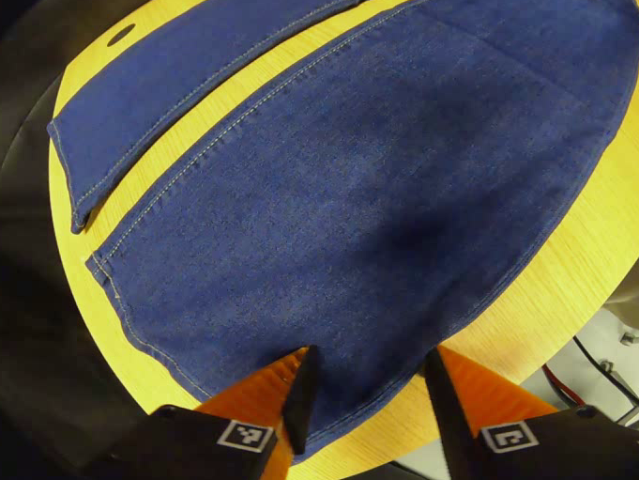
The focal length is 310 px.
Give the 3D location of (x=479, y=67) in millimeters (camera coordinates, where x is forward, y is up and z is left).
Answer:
(130, 117, -88)

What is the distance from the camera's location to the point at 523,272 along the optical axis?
118 mm

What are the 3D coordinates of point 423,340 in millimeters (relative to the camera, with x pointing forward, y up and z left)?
(118, -50, -43)

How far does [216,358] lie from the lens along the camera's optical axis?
0.454 ft

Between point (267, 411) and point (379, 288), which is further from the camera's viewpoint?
point (379, 288)

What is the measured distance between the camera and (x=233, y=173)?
149mm

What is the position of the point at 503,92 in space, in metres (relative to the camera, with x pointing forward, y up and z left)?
(0.120, 0.091, -0.094)

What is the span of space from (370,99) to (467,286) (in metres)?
0.12

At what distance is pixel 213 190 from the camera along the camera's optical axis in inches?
5.88

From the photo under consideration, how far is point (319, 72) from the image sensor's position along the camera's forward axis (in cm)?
14.7

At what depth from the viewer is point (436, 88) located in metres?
0.13

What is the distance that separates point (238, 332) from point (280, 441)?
7.5 centimetres

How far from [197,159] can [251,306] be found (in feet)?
0.31

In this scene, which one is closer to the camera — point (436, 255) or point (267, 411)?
point (267, 411)

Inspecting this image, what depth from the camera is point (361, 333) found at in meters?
0.12

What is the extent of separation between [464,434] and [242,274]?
0.12 meters

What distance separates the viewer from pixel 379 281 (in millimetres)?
128

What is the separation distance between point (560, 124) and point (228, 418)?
0.686 ft

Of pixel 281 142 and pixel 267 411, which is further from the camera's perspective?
pixel 281 142

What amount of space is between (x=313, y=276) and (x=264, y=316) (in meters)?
0.03

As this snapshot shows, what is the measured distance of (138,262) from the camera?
15.2cm
